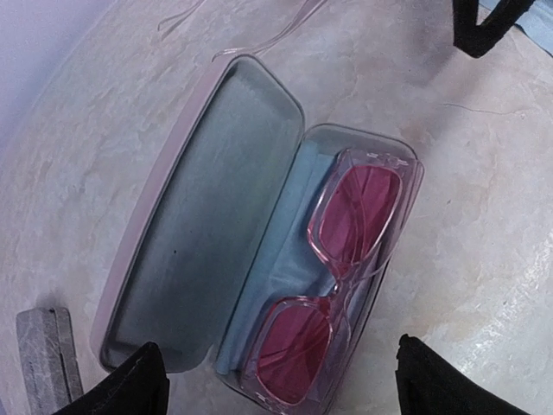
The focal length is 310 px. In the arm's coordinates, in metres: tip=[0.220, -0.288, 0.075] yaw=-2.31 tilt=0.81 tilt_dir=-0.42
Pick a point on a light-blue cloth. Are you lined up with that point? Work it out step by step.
Light-blue cloth: pixel (287, 268)
Spot straight below the gripper: (309, 342)
Gap right in the picture ~ -0.016 m
Gap up in the picture ~ 0.038 m
Picture right, in the arm's axes = (cos(yaw), sin(yaw)) = (cos(-2.31), sin(-2.31)) = (-0.674, -0.739)
Picture up, in the arm's axes = (-sin(yaw), cos(yaw)) = (0.739, -0.674)
Move = gap right * picture right + gap up * picture up = -0.016 * (-0.674, -0.739) + 0.038 * (0.739, -0.674) = (0.039, -0.014) m
Target = tip + move = (0.220, -0.288) + (0.039, -0.014) = (0.259, -0.302) m
Length of the move = sqrt(0.039**2 + (-0.014)**2) = 0.041 m
Lined up (within 0.02 m)? 0.041 >= 0.02, so no
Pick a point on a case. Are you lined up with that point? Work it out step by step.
Case: pixel (194, 233)
Spot straight below the gripper: (309, 342)
Gap right in the picture ~ -0.049 m
Gap up in the picture ~ 0.052 m
Picture right, in the arm's axes = (cos(yaw), sin(yaw)) = (cos(-2.31), sin(-2.31)) = (-0.674, -0.739)
Picture up, in the arm's axes = (-sin(yaw), cos(yaw)) = (0.739, -0.674)
Move = gap right * picture right + gap up * picture up = -0.049 * (-0.674, -0.739) + 0.052 * (0.739, -0.674) = (0.071, 0.001) m
Target = tip + move = (0.220, -0.288) + (0.071, 0.001) = (0.291, -0.287) m
Length of the move = sqrt(0.071**2 + 0.001**2) = 0.071 m
Lined up (within 0.02 m)? 0.071 >= 0.02, so no
